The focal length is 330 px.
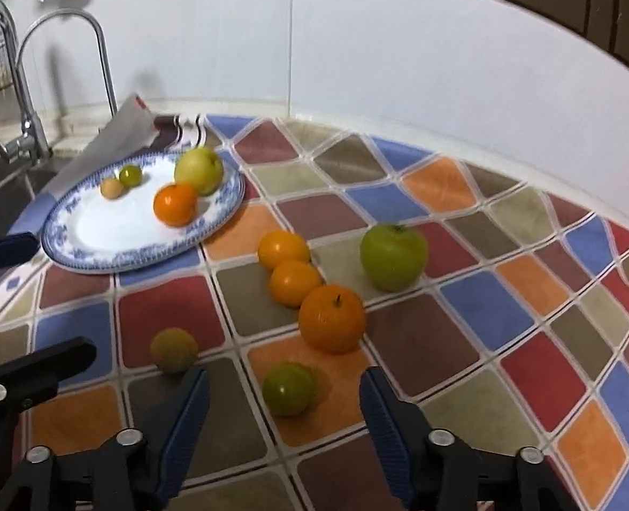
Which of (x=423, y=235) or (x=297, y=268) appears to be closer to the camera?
(x=297, y=268)

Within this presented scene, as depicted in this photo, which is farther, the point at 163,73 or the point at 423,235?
the point at 163,73

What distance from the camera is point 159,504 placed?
0.173ft

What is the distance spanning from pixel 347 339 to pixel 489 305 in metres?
0.136

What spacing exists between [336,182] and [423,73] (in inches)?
6.59

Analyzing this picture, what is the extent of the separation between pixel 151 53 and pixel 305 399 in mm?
504

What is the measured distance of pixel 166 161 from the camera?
36.8 centimetres

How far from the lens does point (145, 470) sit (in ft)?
0.192

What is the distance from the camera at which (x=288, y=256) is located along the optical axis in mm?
228

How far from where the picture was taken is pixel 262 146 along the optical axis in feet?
1.313

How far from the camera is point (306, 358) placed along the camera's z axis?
19.3 cm

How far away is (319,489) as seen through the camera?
5.26 inches

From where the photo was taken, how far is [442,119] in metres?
0.346

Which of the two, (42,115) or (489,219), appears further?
(42,115)

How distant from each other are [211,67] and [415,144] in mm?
286

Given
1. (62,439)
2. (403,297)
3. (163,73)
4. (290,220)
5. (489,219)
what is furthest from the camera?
(163,73)

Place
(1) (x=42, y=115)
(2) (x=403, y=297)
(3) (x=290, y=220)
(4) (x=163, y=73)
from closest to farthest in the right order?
(2) (x=403, y=297) < (3) (x=290, y=220) < (4) (x=163, y=73) < (1) (x=42, y=115)

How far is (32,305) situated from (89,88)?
1.541 ft

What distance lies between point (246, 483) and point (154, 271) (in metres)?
0.174

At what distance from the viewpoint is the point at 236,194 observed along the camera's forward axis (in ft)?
1.005

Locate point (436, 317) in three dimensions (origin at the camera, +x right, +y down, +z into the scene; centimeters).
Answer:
(8.9, 4.3, 22.6)

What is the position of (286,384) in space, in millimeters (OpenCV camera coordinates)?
(-13, 64, 156)

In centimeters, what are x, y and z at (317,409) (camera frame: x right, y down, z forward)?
(0.3, 8.5, 16.9)
